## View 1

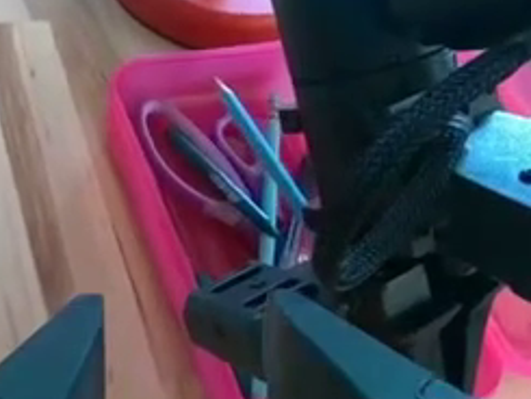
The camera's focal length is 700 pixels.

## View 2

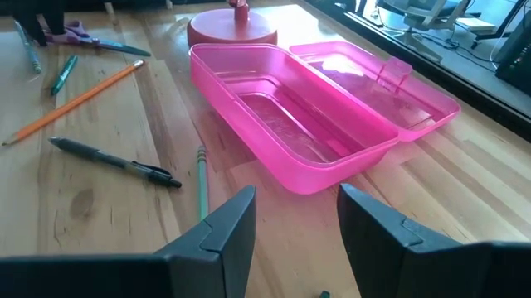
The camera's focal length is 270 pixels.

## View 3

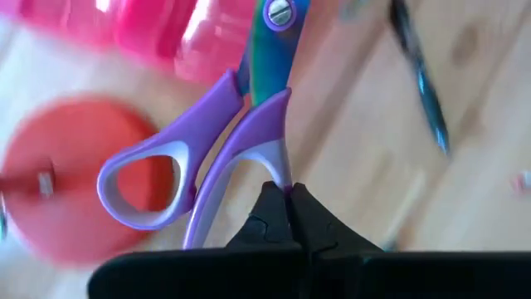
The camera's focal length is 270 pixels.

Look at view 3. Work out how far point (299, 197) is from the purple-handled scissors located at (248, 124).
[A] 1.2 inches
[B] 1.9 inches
[A] 1.2 inches
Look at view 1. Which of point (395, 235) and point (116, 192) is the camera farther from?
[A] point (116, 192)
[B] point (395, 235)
[A] point (116, 192)
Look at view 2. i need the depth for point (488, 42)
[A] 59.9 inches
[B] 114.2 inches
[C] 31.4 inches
[B] 114.2 inches
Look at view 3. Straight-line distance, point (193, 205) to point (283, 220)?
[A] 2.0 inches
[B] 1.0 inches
[A] 2.0 inches
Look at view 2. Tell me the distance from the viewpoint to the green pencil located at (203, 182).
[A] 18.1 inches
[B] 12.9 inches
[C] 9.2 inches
[C] 9.2 inches
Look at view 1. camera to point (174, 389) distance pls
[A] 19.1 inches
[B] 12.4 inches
[B] 12.4 inches
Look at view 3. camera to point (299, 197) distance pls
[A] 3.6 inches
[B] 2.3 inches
[A] 3.6 inches
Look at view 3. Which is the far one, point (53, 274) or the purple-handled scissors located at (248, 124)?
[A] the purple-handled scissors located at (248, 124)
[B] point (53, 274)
[B] point (53, 274)
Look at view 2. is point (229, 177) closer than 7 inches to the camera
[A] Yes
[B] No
[B] No
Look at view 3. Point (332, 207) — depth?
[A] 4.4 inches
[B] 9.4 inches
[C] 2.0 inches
[B] 9.4 inches
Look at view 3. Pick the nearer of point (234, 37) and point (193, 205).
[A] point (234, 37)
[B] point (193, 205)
[B] point (193, 205)
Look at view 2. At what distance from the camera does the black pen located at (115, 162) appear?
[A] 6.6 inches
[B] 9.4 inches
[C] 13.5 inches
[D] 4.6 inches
[B] 9.4 inches
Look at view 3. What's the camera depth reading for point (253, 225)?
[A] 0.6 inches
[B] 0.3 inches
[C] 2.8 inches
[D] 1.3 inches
[C] 2.8 inches
